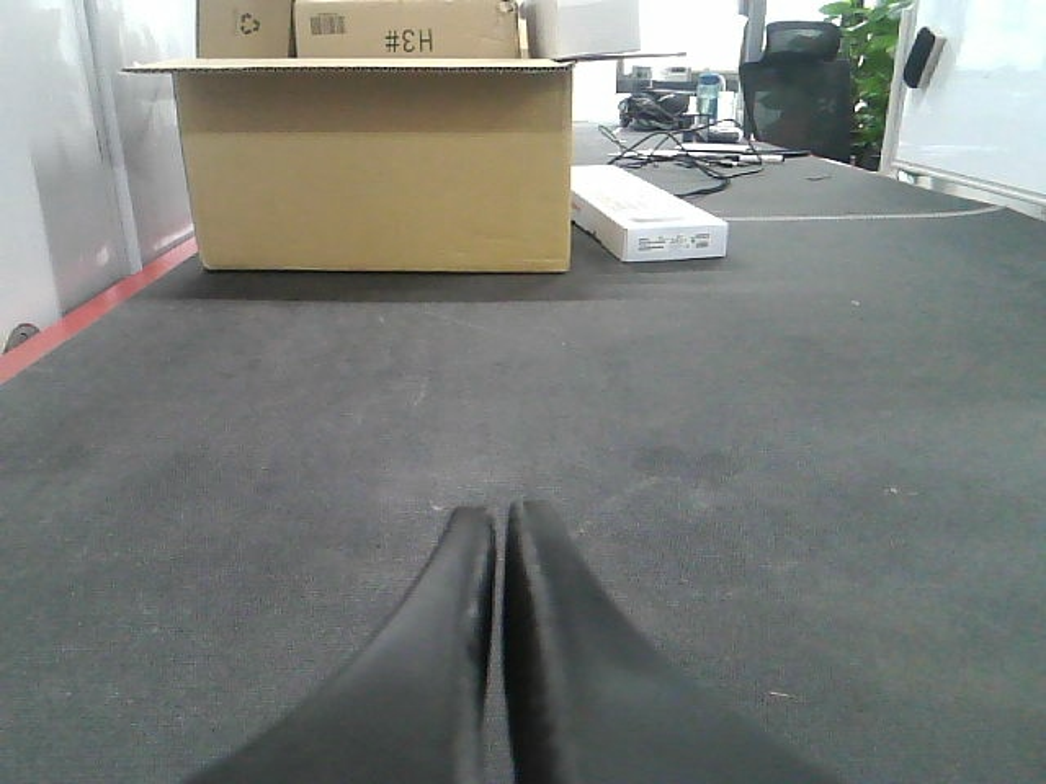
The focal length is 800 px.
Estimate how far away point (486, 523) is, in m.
0.107
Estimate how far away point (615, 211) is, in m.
1.111
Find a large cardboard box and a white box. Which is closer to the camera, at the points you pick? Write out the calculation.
Large cardboard box: at (329, 164), depth ≈ 92.5 cm
White box: at (564, 28), depth ≈ 81.9 cm
Compare the depths: 81.9 < 92.5
Closer: white box
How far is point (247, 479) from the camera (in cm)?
50.6
